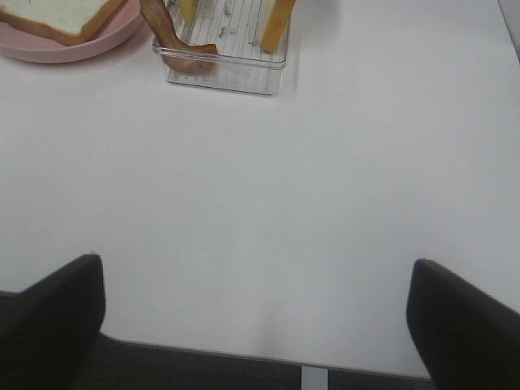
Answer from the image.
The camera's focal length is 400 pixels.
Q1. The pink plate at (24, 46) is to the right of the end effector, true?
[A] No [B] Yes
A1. [A]

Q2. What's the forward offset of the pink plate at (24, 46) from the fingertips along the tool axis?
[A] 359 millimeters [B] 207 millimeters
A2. [A]

